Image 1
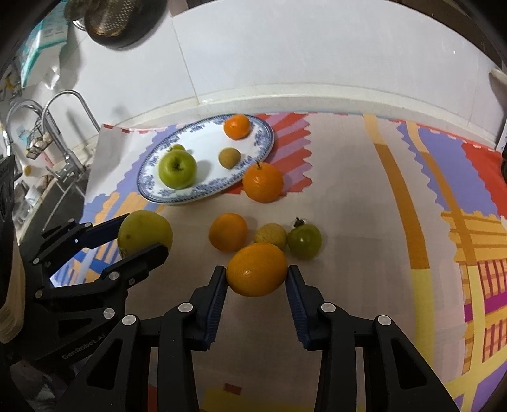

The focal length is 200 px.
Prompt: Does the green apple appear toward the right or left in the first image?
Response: left

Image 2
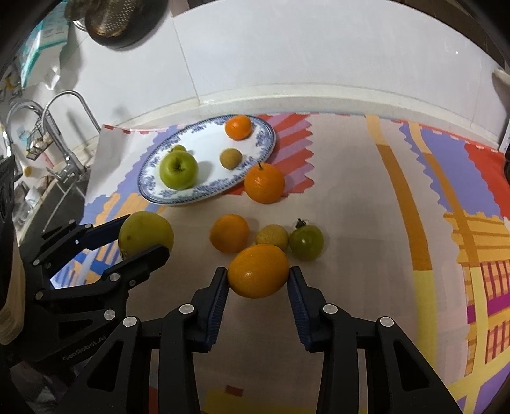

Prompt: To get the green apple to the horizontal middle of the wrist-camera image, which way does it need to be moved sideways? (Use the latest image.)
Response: right

